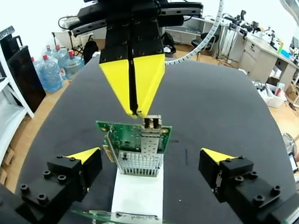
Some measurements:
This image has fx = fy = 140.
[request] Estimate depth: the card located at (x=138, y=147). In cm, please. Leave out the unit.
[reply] 12.9
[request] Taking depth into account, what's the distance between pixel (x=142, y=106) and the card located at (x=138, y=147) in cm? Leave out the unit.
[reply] 5.2
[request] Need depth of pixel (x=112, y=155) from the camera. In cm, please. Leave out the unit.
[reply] 13.9
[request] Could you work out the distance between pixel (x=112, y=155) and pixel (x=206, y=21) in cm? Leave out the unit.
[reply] 247.2
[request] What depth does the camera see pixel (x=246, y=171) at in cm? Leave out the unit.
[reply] 6.4
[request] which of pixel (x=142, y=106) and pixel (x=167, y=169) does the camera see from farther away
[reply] pixel (x=167, y=169)
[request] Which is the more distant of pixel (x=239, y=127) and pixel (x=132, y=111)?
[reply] pixel (x=239, y=127)
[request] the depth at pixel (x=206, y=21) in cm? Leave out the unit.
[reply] 177.4
